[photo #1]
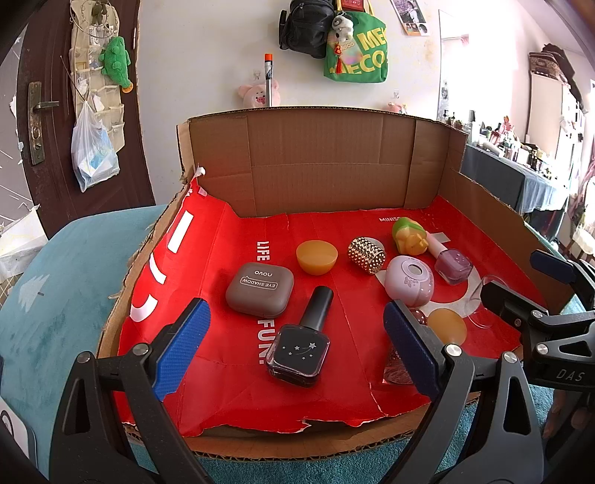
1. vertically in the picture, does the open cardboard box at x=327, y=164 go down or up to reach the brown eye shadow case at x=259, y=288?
down
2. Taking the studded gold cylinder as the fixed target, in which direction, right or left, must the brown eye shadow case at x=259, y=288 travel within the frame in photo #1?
right
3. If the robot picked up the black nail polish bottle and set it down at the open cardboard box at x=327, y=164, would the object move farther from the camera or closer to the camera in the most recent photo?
farther
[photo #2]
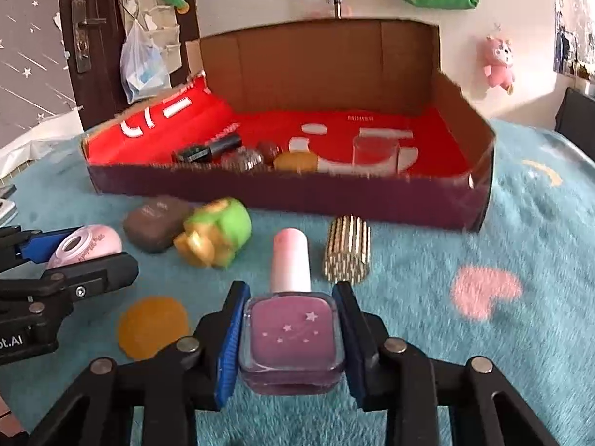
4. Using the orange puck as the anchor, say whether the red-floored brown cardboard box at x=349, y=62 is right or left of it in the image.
right
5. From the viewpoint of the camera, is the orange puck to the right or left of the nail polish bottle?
left
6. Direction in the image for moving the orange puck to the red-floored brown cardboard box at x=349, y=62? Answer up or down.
up
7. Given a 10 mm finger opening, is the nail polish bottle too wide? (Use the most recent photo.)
yes
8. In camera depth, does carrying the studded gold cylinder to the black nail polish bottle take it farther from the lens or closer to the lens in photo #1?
closer
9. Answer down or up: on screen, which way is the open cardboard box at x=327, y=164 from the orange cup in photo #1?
up
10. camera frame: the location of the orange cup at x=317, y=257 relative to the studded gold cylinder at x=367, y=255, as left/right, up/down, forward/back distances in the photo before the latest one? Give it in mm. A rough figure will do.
left by 45, down by 1, forward by 1
